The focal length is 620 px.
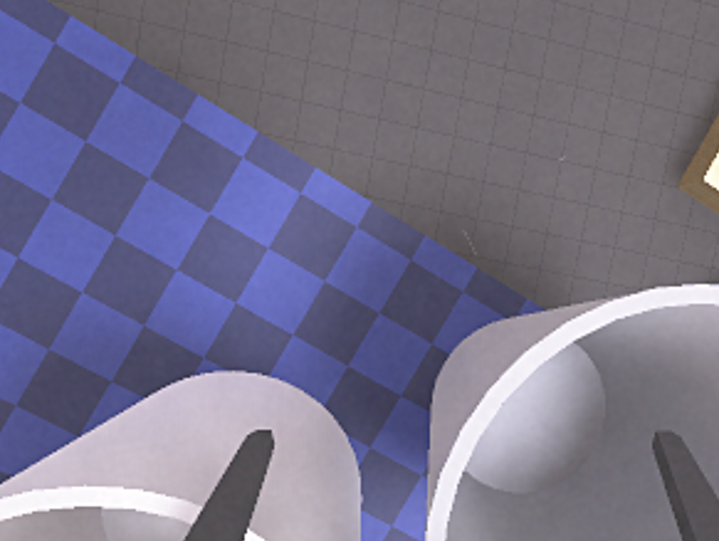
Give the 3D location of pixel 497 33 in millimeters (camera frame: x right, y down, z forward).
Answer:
(45, -74, 202)

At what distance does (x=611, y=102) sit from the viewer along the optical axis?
20.1 cm

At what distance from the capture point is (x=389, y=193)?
0.662 ft

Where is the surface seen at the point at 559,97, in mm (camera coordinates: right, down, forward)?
(66, -56, 201)

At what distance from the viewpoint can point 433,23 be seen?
0.20m

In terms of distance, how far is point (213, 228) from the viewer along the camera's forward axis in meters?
0.20

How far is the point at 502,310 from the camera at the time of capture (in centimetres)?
19.9

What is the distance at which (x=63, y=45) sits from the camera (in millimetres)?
200

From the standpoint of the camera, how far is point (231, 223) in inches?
7.87

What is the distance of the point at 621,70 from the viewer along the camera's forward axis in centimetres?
20.1

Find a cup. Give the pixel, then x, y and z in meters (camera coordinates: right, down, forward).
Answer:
(601, 539), at (0.068, 0.075, 0.159)
